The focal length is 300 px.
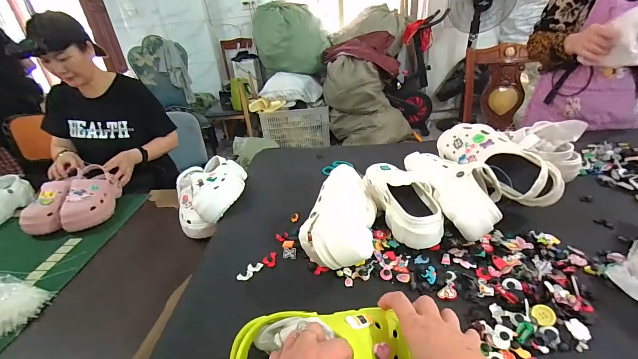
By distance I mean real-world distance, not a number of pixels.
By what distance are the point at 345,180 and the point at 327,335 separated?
35.7 centimetres

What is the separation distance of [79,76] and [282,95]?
1720mm

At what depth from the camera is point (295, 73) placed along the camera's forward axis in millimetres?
2633

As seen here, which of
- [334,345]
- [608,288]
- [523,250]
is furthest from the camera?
[523,250]

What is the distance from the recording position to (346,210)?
58.8cm

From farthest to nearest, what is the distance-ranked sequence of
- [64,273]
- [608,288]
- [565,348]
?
[64,273]
[608,288]
[565,348]

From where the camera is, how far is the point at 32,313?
2.080 ft

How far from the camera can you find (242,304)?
55.2cm

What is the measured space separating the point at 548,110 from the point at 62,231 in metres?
1.653

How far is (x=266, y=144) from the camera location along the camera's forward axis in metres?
1.379

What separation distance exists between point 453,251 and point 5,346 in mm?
886

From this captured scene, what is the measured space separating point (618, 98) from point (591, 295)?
858 mm

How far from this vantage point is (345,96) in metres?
2.398

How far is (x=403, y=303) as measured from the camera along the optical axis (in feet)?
1.109

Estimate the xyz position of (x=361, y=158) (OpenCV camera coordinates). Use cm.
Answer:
(12.8, -6.2, 91.6)

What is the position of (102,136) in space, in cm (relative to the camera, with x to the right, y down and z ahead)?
(-84.9, -17.0, 118.1)

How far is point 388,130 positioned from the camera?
254.8cm

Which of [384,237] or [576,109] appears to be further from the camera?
[576,109]

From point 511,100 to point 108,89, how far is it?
6.176 feet

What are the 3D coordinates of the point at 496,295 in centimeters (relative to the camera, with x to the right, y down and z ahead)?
(28.2, 18.4, 47.9)

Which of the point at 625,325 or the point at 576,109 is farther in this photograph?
the point at 576,109

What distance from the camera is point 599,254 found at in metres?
0.533
